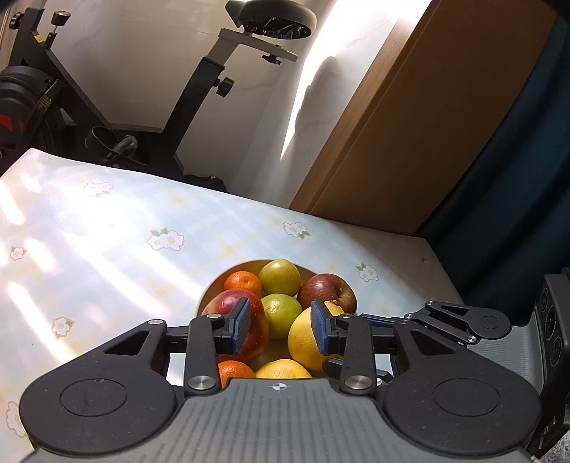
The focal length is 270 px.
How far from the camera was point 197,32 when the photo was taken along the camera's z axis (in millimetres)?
630

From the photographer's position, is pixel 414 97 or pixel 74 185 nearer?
pixel 74 185

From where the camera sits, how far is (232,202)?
39.8cm

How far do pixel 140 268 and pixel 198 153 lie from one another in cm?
81.8

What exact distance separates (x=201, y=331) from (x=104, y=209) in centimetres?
28.1

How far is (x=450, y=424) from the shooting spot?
0.04m

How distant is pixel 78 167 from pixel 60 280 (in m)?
0.21

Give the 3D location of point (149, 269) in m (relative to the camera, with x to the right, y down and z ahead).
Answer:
(-0.141, 0.032, 0.259)

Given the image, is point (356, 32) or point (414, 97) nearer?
point (414, 97)

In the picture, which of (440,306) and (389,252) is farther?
(389,252)

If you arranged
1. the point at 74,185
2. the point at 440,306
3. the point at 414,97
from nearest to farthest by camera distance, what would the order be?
the point at 440,306, the point at 74,185, the point at 414,97

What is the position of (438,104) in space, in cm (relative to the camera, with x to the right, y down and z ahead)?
(26.5, -22.8, 34.8)

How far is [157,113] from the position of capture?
2.639ft

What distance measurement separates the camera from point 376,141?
1.301 ft

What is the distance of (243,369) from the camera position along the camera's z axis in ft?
0.58

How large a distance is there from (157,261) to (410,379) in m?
0.27

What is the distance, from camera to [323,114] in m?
0.49

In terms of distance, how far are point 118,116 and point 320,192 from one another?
0.81 metres

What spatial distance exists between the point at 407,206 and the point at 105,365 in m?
0.58

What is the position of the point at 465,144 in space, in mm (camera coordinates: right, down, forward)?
(375, -194, 419)

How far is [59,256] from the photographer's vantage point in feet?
0.70

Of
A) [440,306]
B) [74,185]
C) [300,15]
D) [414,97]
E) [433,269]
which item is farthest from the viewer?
[433,269]

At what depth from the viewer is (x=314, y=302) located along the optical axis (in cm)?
14.3
